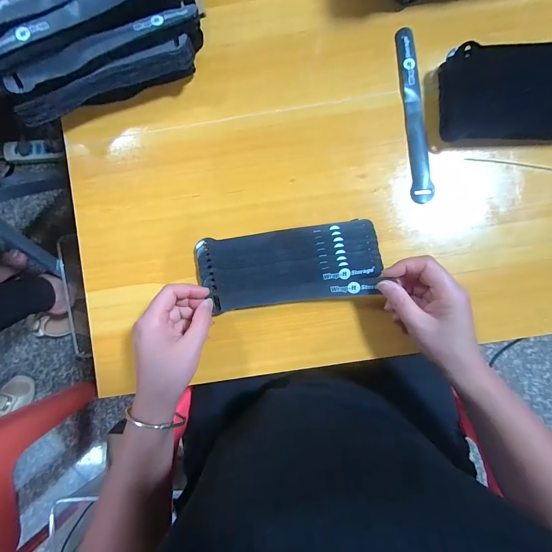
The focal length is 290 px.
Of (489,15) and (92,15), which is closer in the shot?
(92,15)

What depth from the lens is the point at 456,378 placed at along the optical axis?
0.272m

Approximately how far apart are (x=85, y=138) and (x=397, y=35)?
396 mm

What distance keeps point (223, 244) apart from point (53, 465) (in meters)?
0.987

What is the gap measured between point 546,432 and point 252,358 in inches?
11.26

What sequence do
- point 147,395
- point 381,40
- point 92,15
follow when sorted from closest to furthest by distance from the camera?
point 147,395, point 92,15, point 381,40

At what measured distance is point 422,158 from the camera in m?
0.342

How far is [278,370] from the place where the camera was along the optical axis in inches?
13.47

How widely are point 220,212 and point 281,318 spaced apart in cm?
14.2

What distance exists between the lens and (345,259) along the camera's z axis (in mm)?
330

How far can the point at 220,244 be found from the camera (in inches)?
13.30

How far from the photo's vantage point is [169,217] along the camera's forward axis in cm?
34.4

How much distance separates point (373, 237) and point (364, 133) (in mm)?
126

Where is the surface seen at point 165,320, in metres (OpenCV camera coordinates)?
(-0.106, 0.043, 0.281)

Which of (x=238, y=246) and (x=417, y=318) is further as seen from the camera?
(x=238, y=246)

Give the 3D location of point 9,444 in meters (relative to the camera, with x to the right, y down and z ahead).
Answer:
(-0.546, 0.346, 0.602)

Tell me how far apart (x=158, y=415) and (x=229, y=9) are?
473mm

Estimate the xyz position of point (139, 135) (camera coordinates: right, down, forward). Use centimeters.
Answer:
(-16.3, -16.9, 35.2)

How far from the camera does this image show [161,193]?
0.348 metres

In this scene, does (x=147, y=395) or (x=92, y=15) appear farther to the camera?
(x=92, y=15)

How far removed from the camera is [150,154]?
0.352 m

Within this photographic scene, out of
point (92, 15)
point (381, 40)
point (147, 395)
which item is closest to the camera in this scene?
point (147, 395)

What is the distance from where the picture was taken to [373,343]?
12.97 inches
